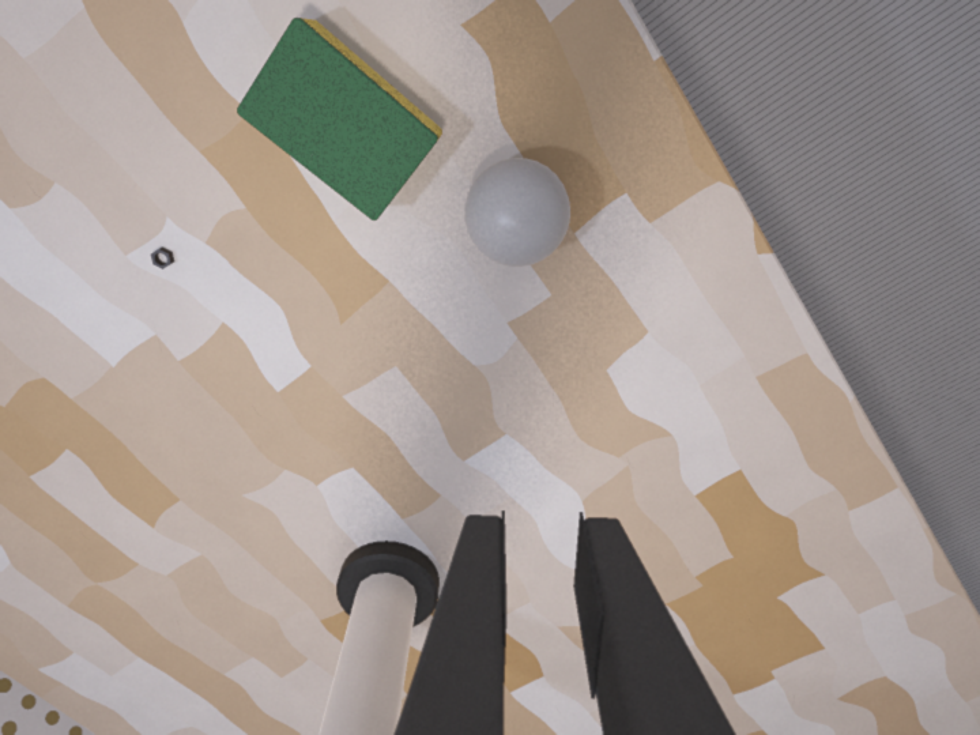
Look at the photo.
* **the sponge height off gripper centerline, wrist view (inches):** 3 up
* **lateral correction for the point at <219, 106> (inches):** 7 left
* **the sponge lateral displacement from the fingertips (inches):** 4 left
* **the sponge offset from the fingertips along pointing direction (inches):** 12
* **wrist-cam fingertip alignment to the point at <453, 6> (inches):** 1 left; 5 up
